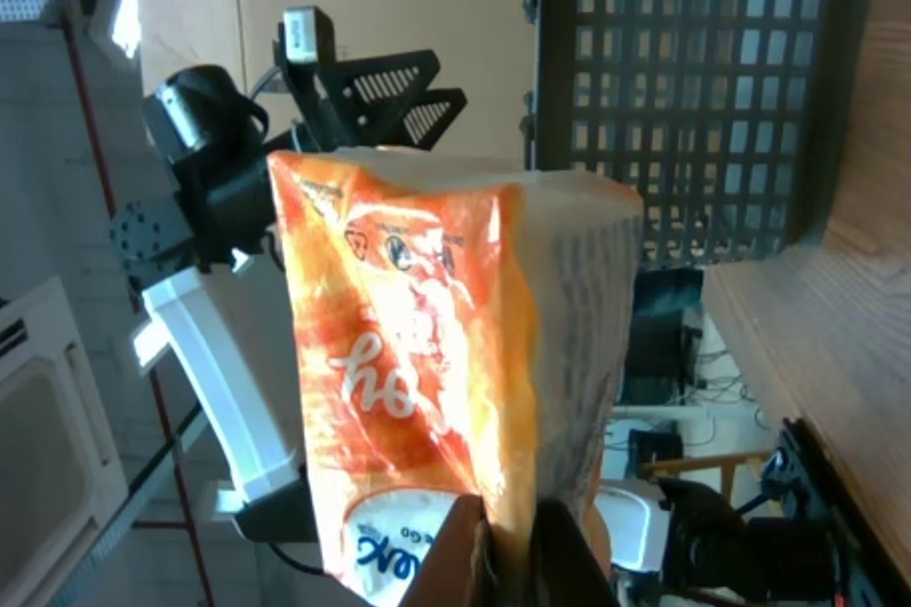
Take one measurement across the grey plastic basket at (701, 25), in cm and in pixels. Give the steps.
Actual size ~ 26.2 cm
Opposite edges: (533, 101), (847, 101)
Apparent size = 847 - 533 = 314 px
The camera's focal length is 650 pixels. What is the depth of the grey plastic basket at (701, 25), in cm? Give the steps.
Distance = focal length * actual size / apparent size = 650 * 26.2 / 314 = 54.2 cm
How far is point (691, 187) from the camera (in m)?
0.57
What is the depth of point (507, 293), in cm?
7.8
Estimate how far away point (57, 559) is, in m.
1.97
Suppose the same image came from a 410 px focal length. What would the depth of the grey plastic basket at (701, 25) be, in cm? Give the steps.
Distance = focal length * actual size / apparent size = 410 * 26.2 / 314 = 34.2 cm
